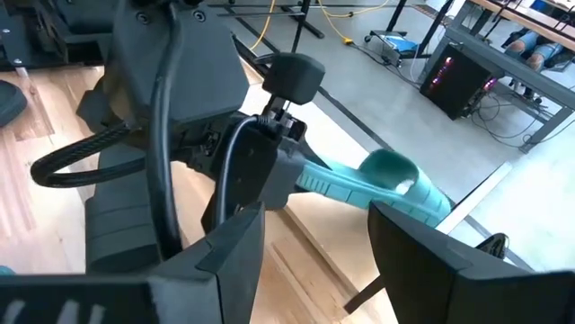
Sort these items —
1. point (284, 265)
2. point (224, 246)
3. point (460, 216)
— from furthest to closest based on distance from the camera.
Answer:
point (284, 265), point (460, 216), point (224, 246)

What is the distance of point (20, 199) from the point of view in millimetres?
353

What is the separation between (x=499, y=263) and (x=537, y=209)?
271.6cm

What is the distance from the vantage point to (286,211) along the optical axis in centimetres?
44.0

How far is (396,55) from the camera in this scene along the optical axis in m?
3.073

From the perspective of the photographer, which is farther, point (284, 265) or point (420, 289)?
point (284, 265)

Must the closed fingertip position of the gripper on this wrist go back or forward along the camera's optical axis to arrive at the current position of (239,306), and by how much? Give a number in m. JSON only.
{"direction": "back", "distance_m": 0.036}

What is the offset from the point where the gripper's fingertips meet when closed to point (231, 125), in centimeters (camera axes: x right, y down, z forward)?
(-5.7, -4.6, 11.0)

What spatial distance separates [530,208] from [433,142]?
2.656 ft

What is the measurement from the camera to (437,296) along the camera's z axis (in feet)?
0.214

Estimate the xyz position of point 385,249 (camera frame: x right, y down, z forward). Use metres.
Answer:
(0.028, 0.027, 0.090)

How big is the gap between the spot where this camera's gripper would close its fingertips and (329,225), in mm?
331

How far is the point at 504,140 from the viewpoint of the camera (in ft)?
8.726

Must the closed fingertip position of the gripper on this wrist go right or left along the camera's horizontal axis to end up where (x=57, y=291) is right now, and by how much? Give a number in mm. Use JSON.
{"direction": "left", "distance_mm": 39}

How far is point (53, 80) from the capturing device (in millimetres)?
504

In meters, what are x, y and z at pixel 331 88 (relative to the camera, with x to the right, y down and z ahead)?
(0.328, -0.633, 2.532)

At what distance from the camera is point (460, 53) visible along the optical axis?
2.473m

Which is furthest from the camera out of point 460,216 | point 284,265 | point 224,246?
point 284,265

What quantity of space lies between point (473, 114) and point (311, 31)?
6.143ft

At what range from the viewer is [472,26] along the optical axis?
9.234ft

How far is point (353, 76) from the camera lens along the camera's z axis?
2.792 meters

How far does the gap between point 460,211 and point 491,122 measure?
2958 millimetres

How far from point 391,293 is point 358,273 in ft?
1.095

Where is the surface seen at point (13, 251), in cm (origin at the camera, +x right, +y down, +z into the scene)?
(-30.1, 9.6, 31.3)

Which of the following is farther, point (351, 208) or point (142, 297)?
point (351, 208)

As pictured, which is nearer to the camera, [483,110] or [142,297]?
[142,297]

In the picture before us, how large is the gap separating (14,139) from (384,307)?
1.824 feet
